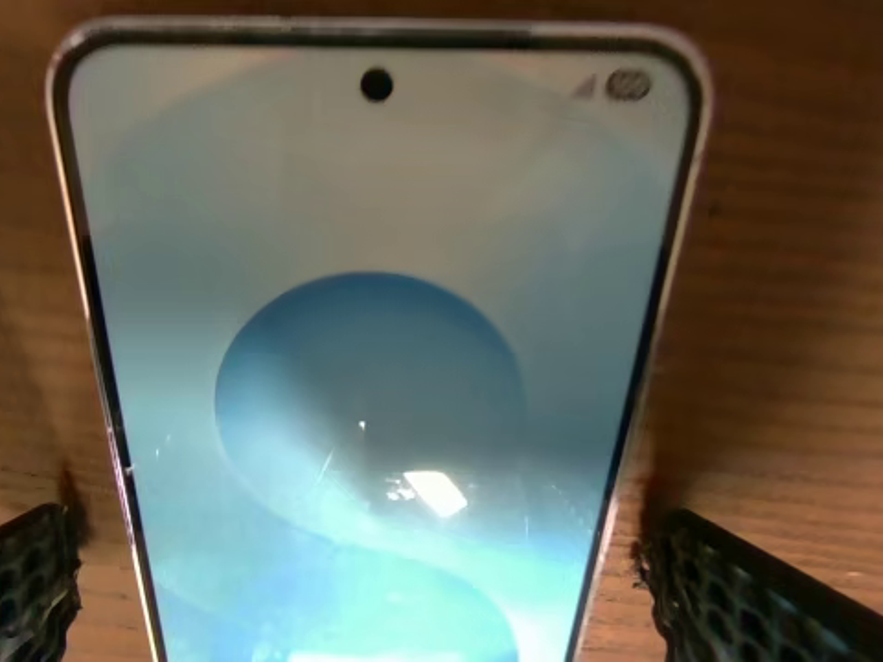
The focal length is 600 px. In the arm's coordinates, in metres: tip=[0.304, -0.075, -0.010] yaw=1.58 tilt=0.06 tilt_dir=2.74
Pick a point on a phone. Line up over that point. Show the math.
Phone: pixel (378, 199)
Spot straight below the gripper: (353, 543)
Error right in the image ~ 0.003 m
Error up in the image ~ 0.056 m
Image right, in the arm's axes = (cos(yaw), sin(yaw)) = (cos(1.58), sin(1.58)) = (-0.009, 1.000)
Image up, in the arm's axes = (-sin(yaw), cos(yaw)) = (-1.000, -0.009)
Move = error right * image right + error up * image up = 0.003 * (-0.009, 1.000) + 0.056 * (-1.000, -0.009) = (-0.056, 0.002) m
Target = tip + move = (0.304, -0.075) + (-0.056, 0.002) = (0.248, -0.073) m
Distance to move = sqrt((-0.056)**2 + 0.002**2) = 0.056 m
Lined up before moving (within 0.02 m)? 0.056 >= 0.02, so no
